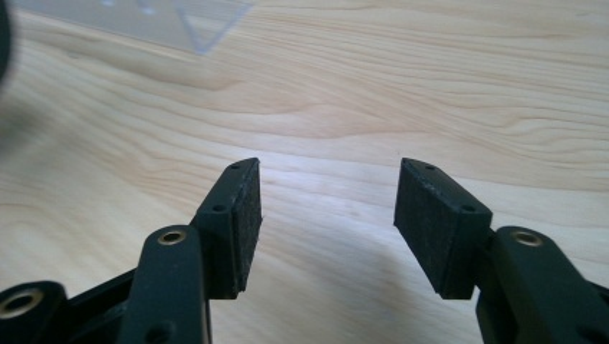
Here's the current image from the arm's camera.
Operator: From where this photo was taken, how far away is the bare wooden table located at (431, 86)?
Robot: Estimated at 16.9 centimeters.
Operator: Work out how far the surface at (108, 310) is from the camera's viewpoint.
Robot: The depth is 6.5 centimeters.
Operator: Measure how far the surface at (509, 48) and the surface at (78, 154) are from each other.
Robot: Approximately 25.4 centimeters.
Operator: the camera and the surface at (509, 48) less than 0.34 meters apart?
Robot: Yes
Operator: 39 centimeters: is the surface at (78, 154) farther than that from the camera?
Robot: No
